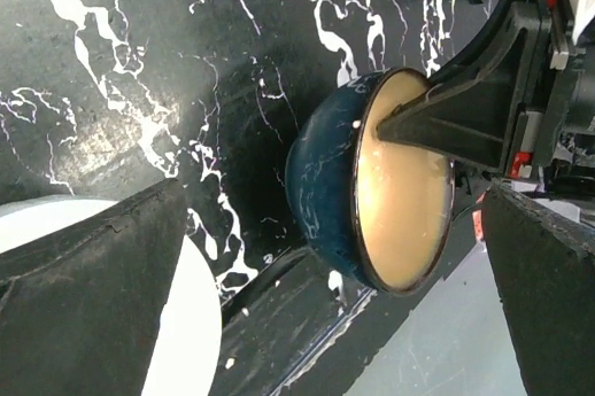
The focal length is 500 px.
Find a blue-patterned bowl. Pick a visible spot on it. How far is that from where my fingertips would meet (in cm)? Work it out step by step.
Where the fingertips would meet: at (332, 189), depth ≈ 14.9 cm
Blue-patterned bowl: at (323, 183), depth ≈ 23.5 cm
Forward = object depth − fingertip depth = 23.5 − 14.9 = 8.6 cm
Right of the fingertips ≈ -0.6 cm
Down from the fingertips ≈ 0.7 cm
Distance = √(forward² + right² + down²) = √(8.6² + (-0.6)² + 0.7²) = 8.6 cm
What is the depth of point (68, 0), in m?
0.210
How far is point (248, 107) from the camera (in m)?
0.282
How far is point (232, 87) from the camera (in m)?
0.274
